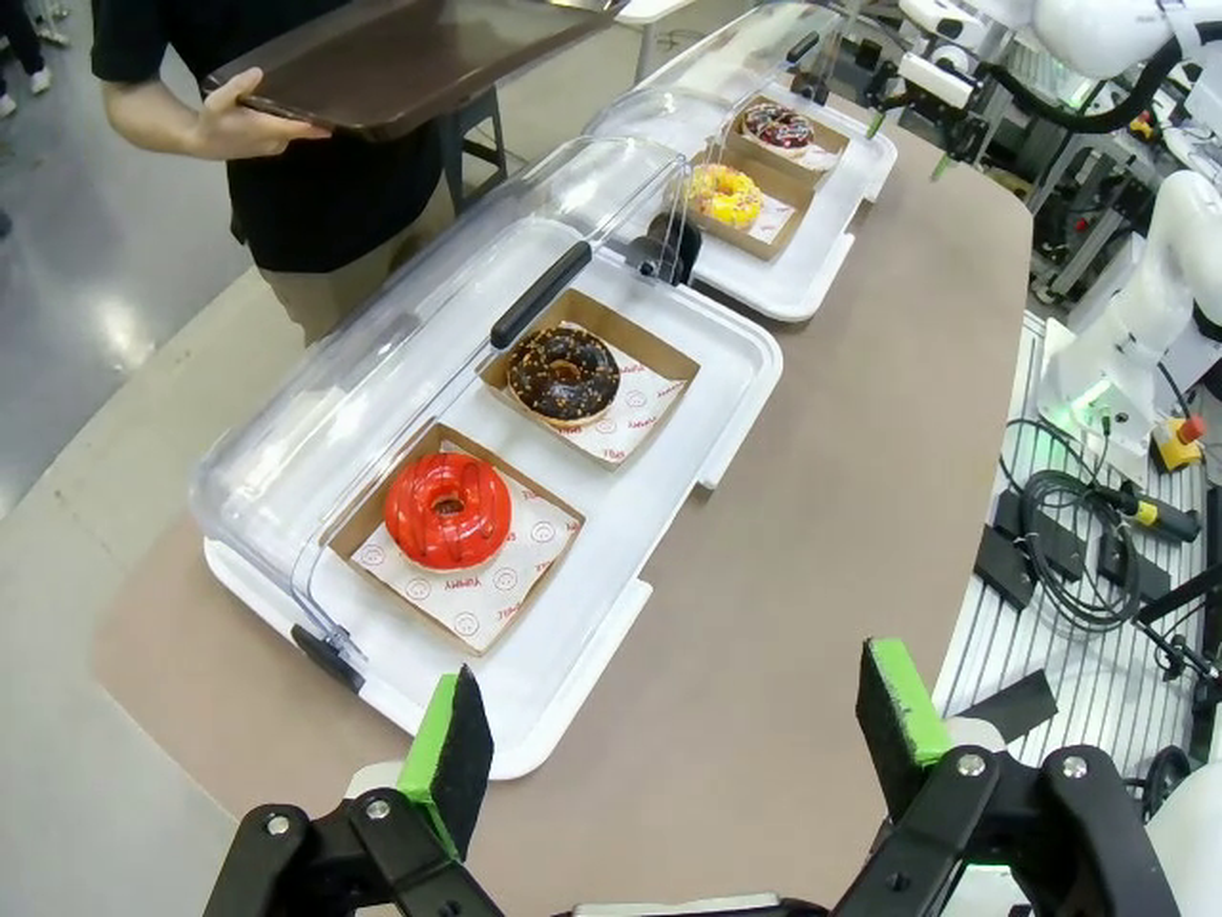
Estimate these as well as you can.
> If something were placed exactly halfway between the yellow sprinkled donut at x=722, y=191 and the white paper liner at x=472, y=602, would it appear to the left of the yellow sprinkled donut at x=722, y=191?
Yes
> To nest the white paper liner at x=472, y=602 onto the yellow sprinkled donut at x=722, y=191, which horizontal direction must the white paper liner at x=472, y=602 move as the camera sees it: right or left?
Right
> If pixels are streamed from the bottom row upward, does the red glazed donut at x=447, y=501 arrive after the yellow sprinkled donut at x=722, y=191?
No
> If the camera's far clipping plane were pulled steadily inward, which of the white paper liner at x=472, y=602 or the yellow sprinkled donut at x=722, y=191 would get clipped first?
The yellow sprinkled donut
